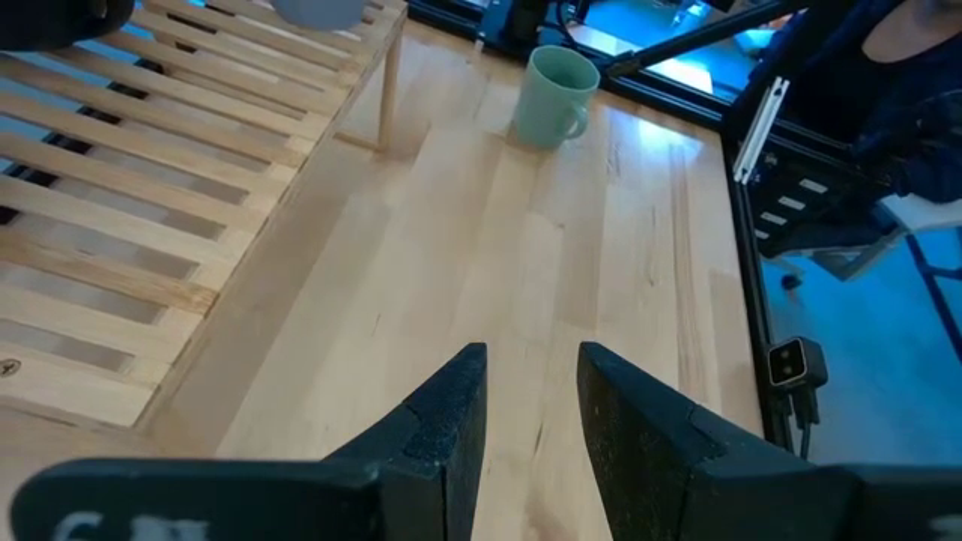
**Estimate the offset from the camera to the green mug in centimeters, expressed along x right, y down, z forward.**
(9.9, -25.3, 62.1)

**xyz of the handle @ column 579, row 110 relative to the camera, in centimeters, axes x right, y down, z forward.**
(11.4, -19.9, 58.7)

